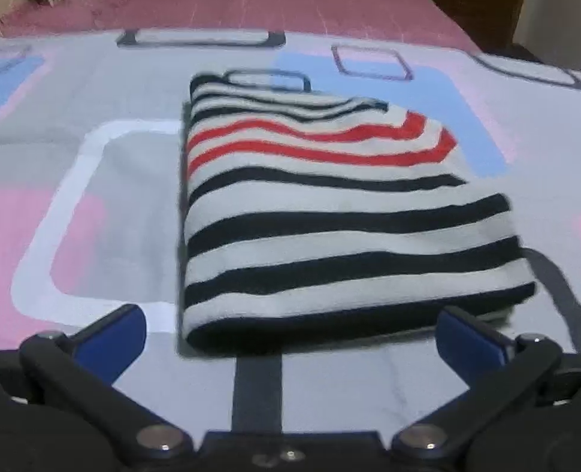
Of the spot at pixel (372,393) and the spot at pixel (112,342), which one is farther from the camera?
=> The spot at pixel (372,393)
What is the depth value of the spot at pixel (351,258)? In centimeters, please.
=> 26.3 cm
From where the camera stands, is the spot at pixel (246,0) or the spot at pixel (571,428) closer?
=> The spot at pixel (571,428)
What's the distance to the spot at pixel (108,74) from the camera position? In centimeters, please.
=> 50.5 cm
What distance is the spot at pixel (61,387) from the camera at? In centimeters, please.
=> 7.3 cm
Let me check the distance from the spot at pixel (246,0) to the spot at pixel (351,258). In centimeters, please.
=> 173.1 cm
Between the spot at pixel (108,74) and the spot at pixel (112,342), how far is it? In centimeters, please.
=> 48.9 cm
